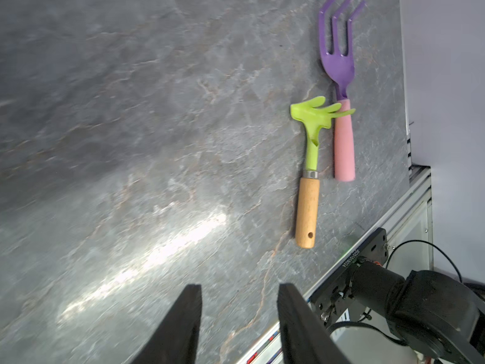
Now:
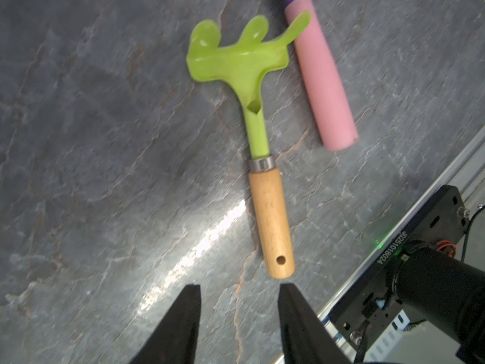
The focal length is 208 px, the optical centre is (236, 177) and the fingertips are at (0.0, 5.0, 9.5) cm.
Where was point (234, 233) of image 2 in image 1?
[281, 213]
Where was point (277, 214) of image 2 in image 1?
[314, 205]
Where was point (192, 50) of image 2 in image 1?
[296, 103]
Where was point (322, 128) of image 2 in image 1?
[338, 167]
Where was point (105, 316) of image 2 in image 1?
[199, 245]
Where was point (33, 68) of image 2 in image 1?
[227, 78]
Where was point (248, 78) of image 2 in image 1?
[313, 127]
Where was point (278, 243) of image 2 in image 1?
[311, 223]
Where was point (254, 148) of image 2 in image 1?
[309, 164]
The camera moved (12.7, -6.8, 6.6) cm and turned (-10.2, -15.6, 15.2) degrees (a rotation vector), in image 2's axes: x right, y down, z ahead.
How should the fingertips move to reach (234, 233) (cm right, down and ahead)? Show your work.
In image 1: (281, 213)
Lens distortion: small
Corrected for the turn = (281, 213) rotated by (10.2, 15.6, -15.2) degrees = (348, 155)
Shift in x = 348 - 234 = 114 px
Pixels from centre = 348 - 236 = 112 px
Depth = (focal length * move right - pixels from centre * move ahead) / shift = (208 * 12.7 - 112 * 6.6) / 114 = (2641.6 - 739.2) / 114 = 1902.4 / 114 = 16.7 cm
Right of the camera ~ -0.2 cm
Down from the camera ~ 4.2 cm
From the fingertips = (right, down, depth) - fingertips = (-0.2, 4.2, 16.7) - (0.0, 5.0, 9.5) = (-0.2, -0.8, 7.2) cm
Between the fingers? no
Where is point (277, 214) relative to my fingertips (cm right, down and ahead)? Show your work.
In image 1: (314, 205)
Lens distortion: small
Corrected for the turn = (314, 205) rotated by (10.2, 15.6, -15.2) degrees = (388, 136)
Shift in x = 388 - 277 = 111 px
Pixels from centre = 388 - 236 = 152 px
Depth = (focal length * move right - pixels from centre * move ahead) / shift = (208 * 12.7 - 152 * 6.6) / 111 = (2641.6 - 1003.2) / 111 = 1638.4 / 111 = 14.8 cm
Right of the camera = (x - centre x) * depth / focal length = (277 - 236) * 14.8 / 208 = 2.9 cm
Down from the camera = (y - centre y) * depth / focal length = (214 - 177) * 14.8 / 208 = 2.6 cm
From the fingertips = (right, down, depth) - fingertips = (2.9, 2.6, 14.8) - (0.0, 5.0, 9.5) = (2.9, -2.4, 5.3) cm
Between the fingers? no
